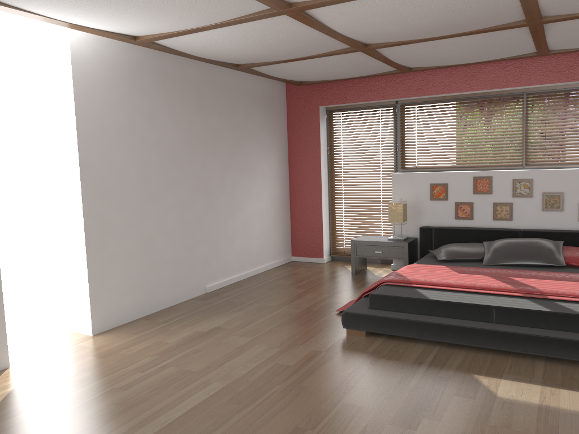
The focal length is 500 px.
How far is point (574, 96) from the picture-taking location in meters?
5.35

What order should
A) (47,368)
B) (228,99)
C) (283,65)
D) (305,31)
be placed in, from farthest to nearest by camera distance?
(228,99) → (283,65) → (305,31) → (47,368)

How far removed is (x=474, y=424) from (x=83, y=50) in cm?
381

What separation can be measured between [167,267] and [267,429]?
2.63 meters

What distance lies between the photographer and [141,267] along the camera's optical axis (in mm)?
4590

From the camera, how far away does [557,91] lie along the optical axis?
543cm

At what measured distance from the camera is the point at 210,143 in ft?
17.8

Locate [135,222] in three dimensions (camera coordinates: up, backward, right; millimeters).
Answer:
(-48, -4518, -1388)

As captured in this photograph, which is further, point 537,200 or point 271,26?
point 537,200

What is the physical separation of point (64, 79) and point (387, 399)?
11.0ft

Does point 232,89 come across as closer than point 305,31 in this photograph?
No

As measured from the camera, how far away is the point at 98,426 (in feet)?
8.74

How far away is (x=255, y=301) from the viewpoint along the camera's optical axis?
5012 mm

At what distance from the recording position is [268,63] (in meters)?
5.01

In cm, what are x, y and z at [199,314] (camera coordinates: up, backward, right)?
(-90, -463, -83)

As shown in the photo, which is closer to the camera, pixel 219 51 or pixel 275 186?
pixel 219 51

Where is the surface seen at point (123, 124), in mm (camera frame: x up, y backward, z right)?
(807, -4376, -1448)

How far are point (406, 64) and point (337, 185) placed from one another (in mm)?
1968

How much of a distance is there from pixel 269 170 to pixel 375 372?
3740mm

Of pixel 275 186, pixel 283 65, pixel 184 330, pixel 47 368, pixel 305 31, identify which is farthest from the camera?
pixel 275 186

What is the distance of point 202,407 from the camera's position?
2837 millimetres

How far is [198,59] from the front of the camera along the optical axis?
4.72 metres

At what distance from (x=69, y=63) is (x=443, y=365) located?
3.54 meters
